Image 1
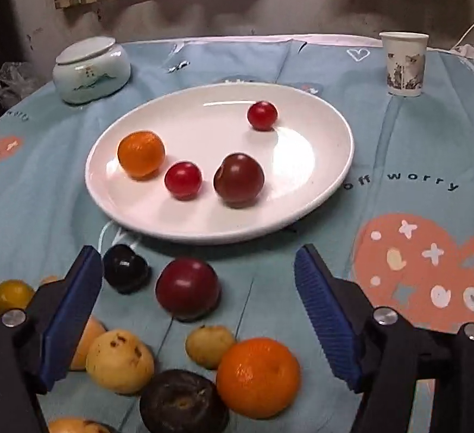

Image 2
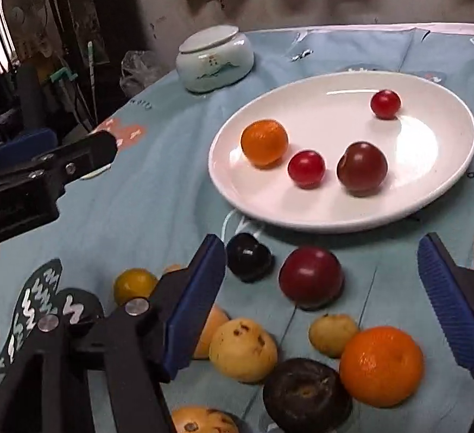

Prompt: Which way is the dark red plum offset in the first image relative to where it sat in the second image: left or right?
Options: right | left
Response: left

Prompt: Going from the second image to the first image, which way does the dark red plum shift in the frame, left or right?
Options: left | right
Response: left

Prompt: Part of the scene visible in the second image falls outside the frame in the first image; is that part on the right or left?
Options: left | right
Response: left

